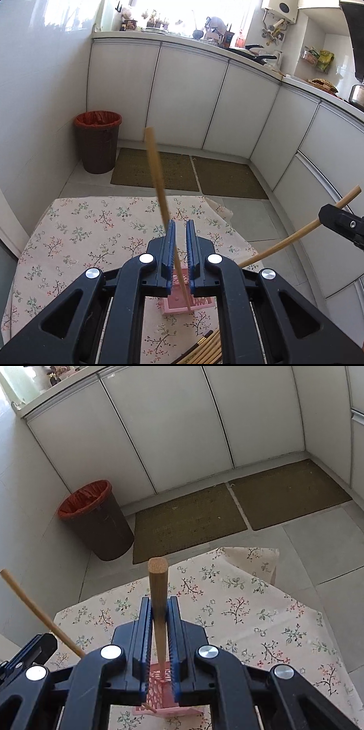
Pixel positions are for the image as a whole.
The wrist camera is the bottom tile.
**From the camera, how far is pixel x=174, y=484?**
115.2 cm

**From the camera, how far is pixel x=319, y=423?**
80.8 cm

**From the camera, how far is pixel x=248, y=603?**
43.5 cm

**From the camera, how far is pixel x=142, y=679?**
6.8 cm

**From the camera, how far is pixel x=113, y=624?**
48.7 cm

